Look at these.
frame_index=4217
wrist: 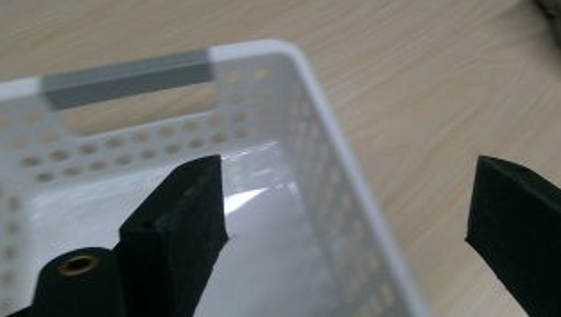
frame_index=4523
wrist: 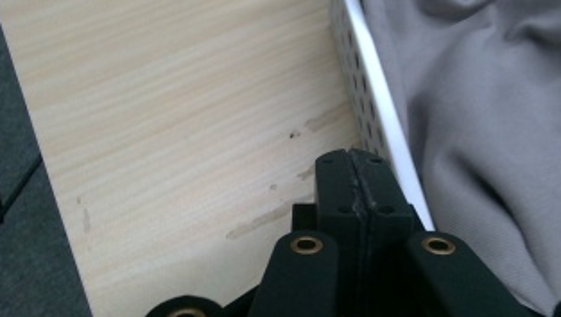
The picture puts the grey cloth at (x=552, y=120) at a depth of 18.7 centimeters.
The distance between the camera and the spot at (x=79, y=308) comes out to 79.8 centimeters.
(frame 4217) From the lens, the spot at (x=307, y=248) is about 22.3 centimeters away.
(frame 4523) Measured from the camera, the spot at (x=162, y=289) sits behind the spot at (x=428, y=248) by 10.4 centimeters.
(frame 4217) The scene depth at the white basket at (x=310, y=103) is 18.8 centimeters.
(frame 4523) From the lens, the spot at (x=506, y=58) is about 20.0 centimeters away.
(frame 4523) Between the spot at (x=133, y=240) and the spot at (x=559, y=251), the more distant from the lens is the spot at (x=133, y=240).
